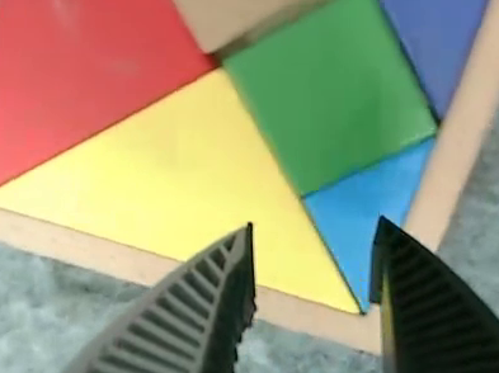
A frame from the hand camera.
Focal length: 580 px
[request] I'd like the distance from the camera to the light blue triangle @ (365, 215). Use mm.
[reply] 135mm
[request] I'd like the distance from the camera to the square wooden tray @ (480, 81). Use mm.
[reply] 120mm
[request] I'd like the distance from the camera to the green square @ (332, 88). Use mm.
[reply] 123mm
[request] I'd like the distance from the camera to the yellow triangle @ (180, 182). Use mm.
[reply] 133mm
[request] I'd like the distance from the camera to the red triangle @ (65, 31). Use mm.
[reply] 125mm
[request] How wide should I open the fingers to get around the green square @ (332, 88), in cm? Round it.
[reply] 3cm
